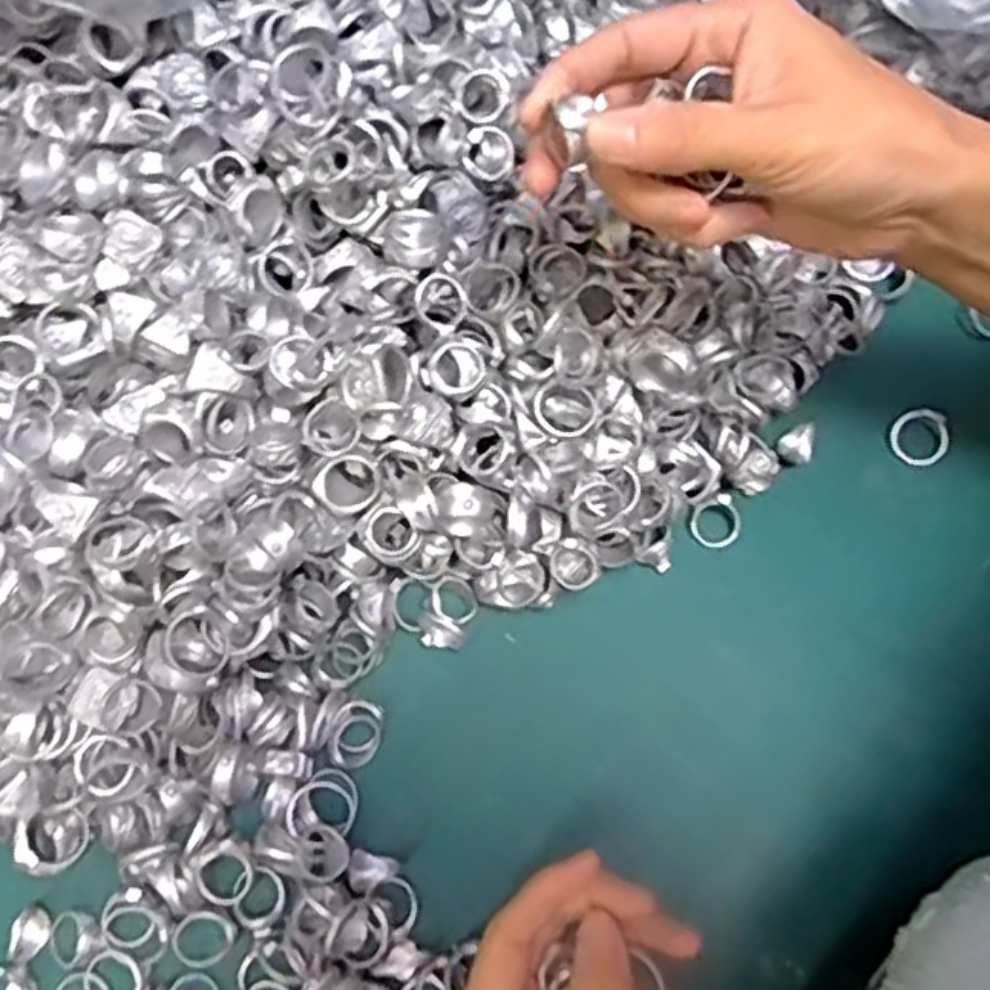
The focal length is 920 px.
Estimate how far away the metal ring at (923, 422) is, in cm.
41.7
